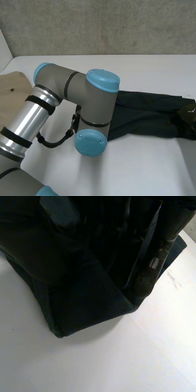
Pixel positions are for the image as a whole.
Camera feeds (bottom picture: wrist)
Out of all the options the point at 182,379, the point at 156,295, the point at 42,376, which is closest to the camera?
the point at 42,376

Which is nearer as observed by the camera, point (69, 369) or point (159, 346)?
point (69, 369)

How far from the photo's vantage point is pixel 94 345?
0.14m

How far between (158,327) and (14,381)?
0.519ft

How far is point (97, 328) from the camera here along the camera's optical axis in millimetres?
147

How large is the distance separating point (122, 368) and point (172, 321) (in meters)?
0.11

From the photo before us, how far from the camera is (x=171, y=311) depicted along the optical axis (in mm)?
230

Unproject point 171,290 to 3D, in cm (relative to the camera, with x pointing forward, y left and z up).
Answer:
(26.4, -11.7, 0.5)

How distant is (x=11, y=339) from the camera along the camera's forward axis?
0.350 feet

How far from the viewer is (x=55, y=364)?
114 mm

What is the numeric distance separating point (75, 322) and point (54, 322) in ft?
0.05

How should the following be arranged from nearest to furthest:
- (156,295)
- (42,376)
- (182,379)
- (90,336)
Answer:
(42,376) → (90,336) → (182,379) → (156,295)

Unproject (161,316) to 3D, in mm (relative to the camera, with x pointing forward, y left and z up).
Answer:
(212, -81, -29)

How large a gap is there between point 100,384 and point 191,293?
0.26 m

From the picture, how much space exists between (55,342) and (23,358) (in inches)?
0.96

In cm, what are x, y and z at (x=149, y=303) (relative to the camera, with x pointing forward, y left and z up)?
(21.1, -6.6, -1.2)

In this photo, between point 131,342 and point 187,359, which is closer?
point 131,342

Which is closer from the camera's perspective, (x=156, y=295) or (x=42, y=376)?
(x=42, y=376)

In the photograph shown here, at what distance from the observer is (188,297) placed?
0.944 ft

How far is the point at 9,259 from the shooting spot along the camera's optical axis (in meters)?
0.12

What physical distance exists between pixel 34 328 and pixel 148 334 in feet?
0.40

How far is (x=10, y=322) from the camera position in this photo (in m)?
0.11

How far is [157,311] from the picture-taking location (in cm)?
21.2
